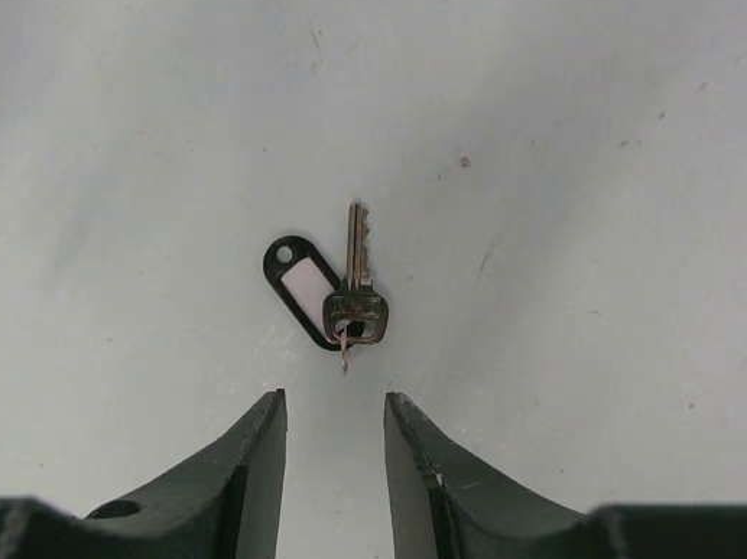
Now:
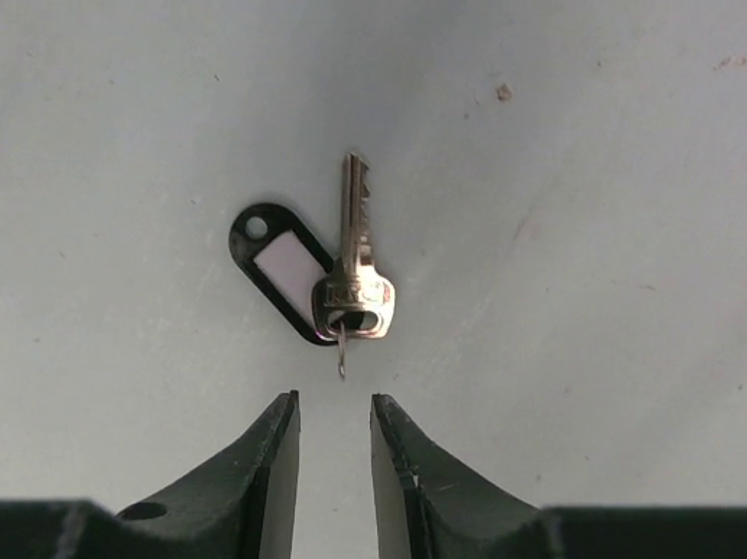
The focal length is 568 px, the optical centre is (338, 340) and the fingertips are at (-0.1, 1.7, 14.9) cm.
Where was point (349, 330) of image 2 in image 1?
[352, 337]
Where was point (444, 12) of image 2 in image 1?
[421, 108]
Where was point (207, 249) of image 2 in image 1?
[246, 270]
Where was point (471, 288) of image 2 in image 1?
[450, 307]
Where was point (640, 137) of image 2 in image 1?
[570, 195]
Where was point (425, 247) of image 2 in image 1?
[412, 274]
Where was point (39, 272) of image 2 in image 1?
[120, 285]
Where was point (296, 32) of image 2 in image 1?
[320, 119]
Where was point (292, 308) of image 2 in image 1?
[308, 318]
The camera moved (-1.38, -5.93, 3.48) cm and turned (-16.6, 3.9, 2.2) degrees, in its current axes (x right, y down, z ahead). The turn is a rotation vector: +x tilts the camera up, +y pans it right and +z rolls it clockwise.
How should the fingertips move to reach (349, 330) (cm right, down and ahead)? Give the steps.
In image 1: (352, 337)
Lens distortion: small
With the camera's turn undone = (352, 337) rotated by (16.6, -3.9, -2.2) degrees = (309, 168)
Disparity in y = 168 − 330 = -162 px
Pixels from centre = 168 − 340 = -172 px
Depth = (focal length × move down − pixels from centre × move ahead) / disparity = (568 × (-5.93) − (-172) × 3.48) / (-162) = (-3368.24 − (-598.56)) / (-162) = -2769.68 / (-162) = 17.1 cm
Right of the camera = (x − centre x) × depth / focal length = (349 − 338) × 17.1 / 568 = 0.3 cm
Down from the camera = (y − centre y) × depth / focal length = (330 − 340) × 17.1 / 568 = -0.3 cm
Offset = (right, down, depth) − fingertips = (0.3, -0.3, 17.1) − (-0.1, 1.7, 14.9) = (0.4, -2.0, 2.2) cm
Between the fingers? no
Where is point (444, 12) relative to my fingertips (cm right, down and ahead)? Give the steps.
In image 1: (421, 108)
Lens distortion: small
With the camera's turn undone = (421, 108) rotated by (16.6, -3.9, -2.2) degrees = (379, -117)
Disparity in y = -117 − 12 = -129 px
Pixels from centre = -117 − 340 = -457 px
Depth = (focal length × move down − pixels from centre × move ahead) / disparity = (568 × (-5.93) − (-457) × 3.48) / (-129) = (-3368.24 − (-1590.36)) / (-129) = -1777.88 / (-129) = 13.8 cm
Right of the camera = (x − centre x) × depth / focal length = (444 − 338) × 13.8 / 568 = 2.6 cm
Down from the camera = (y − centre y) × depth / focal length = (12 − 340) × 13.8 / 568 = -8.0 cm
Offset = (right, down, depth) − fingertips = (2.6, -8.0, 13.8) − (-0.1, 1.7, 14.9) = (2.7, -9.7, -1.1) cm
Between the fingers? no
